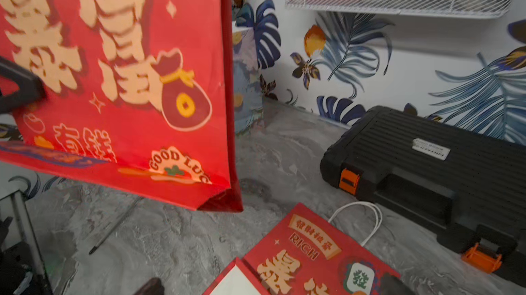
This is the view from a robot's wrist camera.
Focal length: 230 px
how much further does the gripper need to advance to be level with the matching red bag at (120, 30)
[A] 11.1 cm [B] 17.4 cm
A
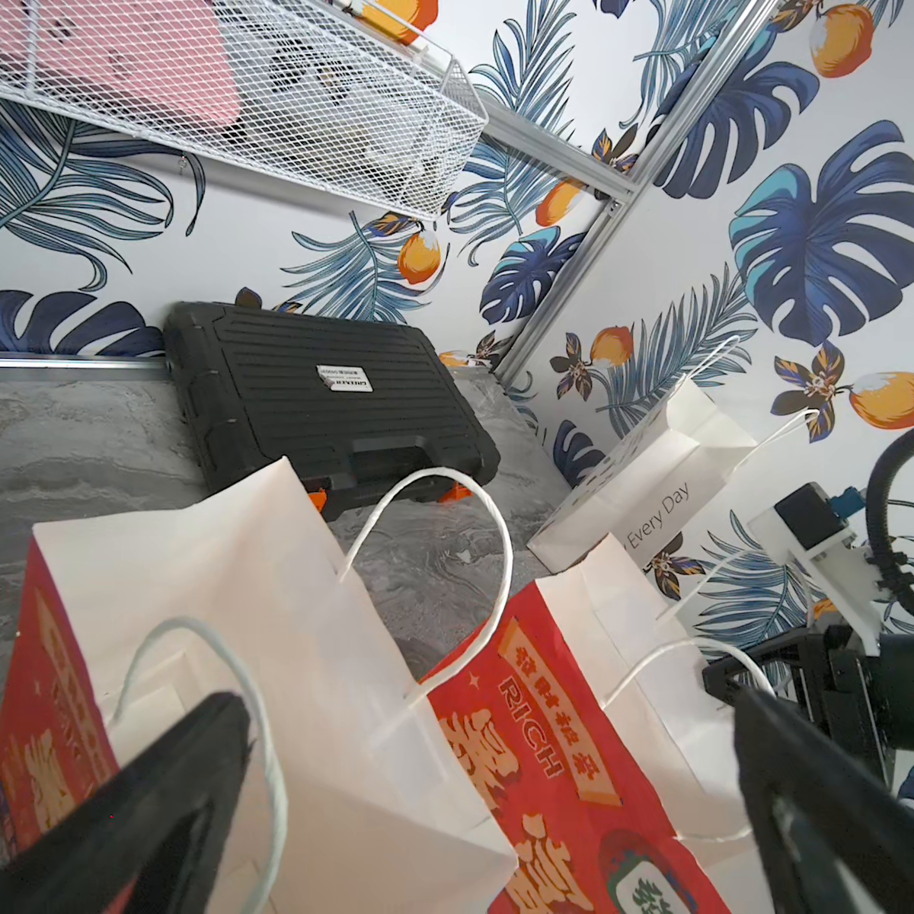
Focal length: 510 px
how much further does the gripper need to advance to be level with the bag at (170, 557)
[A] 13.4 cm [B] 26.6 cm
A
